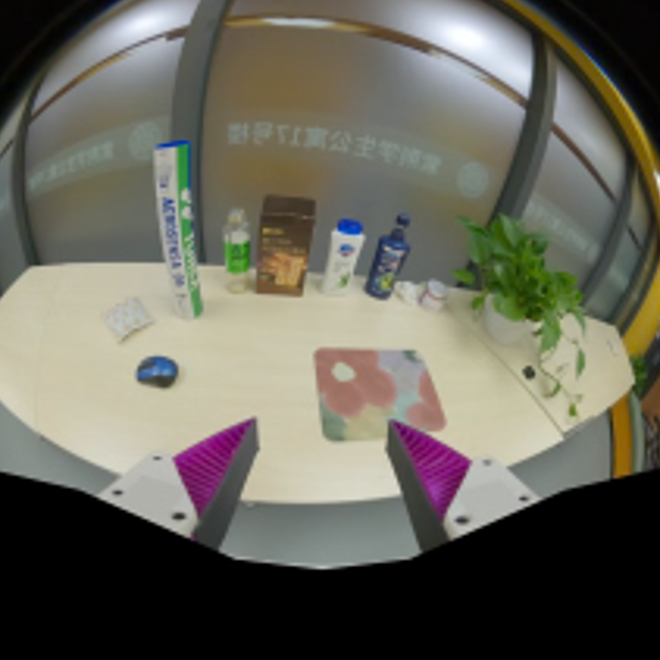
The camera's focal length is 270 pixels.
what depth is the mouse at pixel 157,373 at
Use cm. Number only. 42.3
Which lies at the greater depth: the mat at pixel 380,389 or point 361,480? mat at pixel 380,389
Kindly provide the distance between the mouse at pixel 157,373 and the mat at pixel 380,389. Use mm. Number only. 429
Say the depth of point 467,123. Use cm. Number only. 53.0
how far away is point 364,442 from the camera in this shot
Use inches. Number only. 17.8
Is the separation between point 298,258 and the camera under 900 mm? Yep
